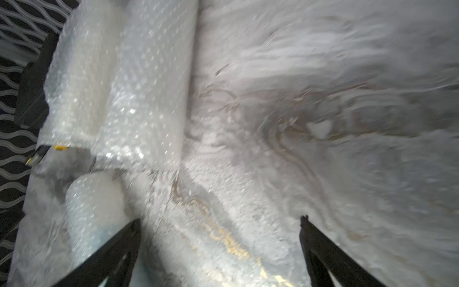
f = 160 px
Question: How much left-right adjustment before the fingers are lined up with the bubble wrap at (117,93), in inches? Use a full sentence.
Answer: The left/right gap between the gripper fingers and the bubble wrap at (117,93) measures 4.8 inches left.

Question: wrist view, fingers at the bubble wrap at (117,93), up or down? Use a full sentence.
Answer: The gripper, to aim squarely at the bubble wrap at (117,93), must move in the image up.

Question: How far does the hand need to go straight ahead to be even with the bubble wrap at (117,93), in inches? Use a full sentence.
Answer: Depth-wise, along the approach, the bubble wrap at (117,93) lies in front of the fingers by 4.8 inches.

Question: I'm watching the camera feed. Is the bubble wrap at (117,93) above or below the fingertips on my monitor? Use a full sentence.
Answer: In the image, the bubble wrap at (117,93) is above the fingertips.

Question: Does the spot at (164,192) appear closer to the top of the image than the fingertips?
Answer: Yes.

